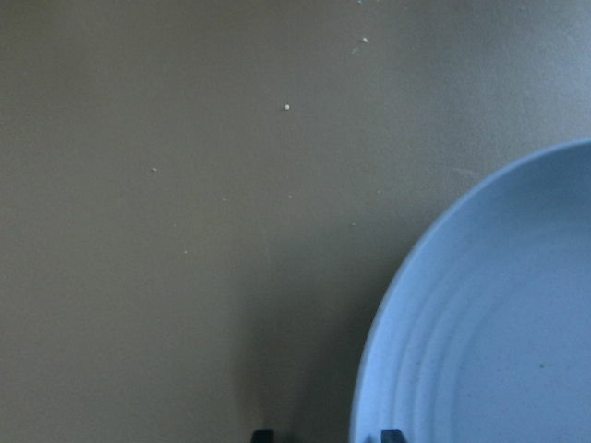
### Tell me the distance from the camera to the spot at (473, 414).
around 16.2 centimeters

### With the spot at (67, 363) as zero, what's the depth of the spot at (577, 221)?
around 2.5 centimeters

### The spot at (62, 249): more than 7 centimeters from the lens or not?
yep

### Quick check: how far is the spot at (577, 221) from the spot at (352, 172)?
around 9.6 centimeters

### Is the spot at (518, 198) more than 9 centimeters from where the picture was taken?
yep

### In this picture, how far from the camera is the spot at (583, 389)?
around 16.9 centimeters

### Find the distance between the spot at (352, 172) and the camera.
around 17.9 centimeters

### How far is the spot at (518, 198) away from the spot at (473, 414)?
around 8.7 centimeters

